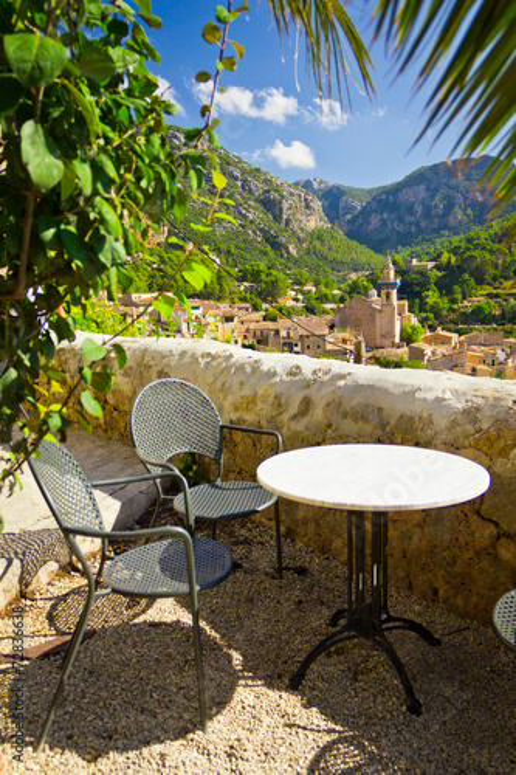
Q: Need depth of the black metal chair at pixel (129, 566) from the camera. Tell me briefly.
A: The range from the camera to the black metal chair at pixel (129, 566) is 187 centimeters.
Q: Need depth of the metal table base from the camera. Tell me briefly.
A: The range from the camera to the metal table base is 199 centimeters.
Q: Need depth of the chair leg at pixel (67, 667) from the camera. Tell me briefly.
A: The range from the camera to the chair leg at pixel (67, 667) is 164 centimeters.
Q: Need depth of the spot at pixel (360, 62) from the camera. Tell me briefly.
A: The range from the camera to the spot at pixel (360, 62) is 180 centimeters.
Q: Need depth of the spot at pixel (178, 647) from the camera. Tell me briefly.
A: The range from the camera to the spot at pixel (178, 647) is 202 centimeters.
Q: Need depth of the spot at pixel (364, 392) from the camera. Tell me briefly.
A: The range from the camera to the spot at pixel (364, 392) is 234 centimeters.
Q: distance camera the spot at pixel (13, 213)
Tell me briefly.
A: The depth of the spot at pixel (13, 213) is 106 centimeters.
